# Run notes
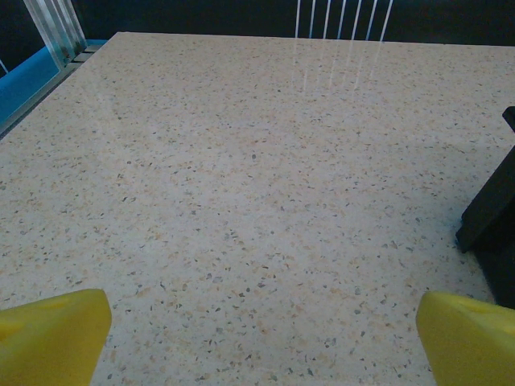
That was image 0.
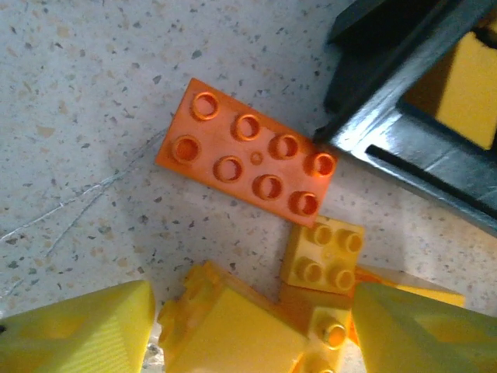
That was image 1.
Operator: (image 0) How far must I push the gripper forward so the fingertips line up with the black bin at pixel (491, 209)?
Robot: about 3.0 inches
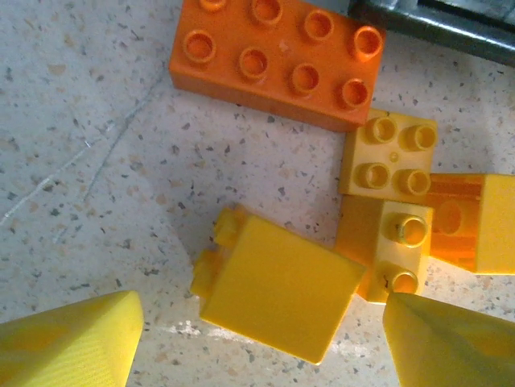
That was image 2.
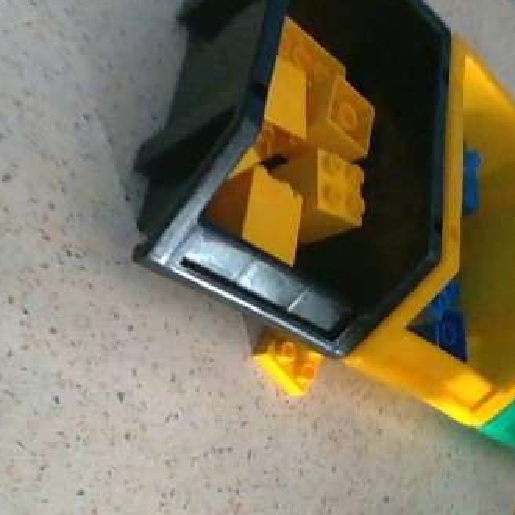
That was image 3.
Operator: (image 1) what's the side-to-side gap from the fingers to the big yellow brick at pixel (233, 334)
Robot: 0.2 inches left
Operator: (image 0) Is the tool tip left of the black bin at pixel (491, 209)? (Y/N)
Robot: Y
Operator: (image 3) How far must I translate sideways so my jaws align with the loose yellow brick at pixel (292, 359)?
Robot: 1.5 inches right
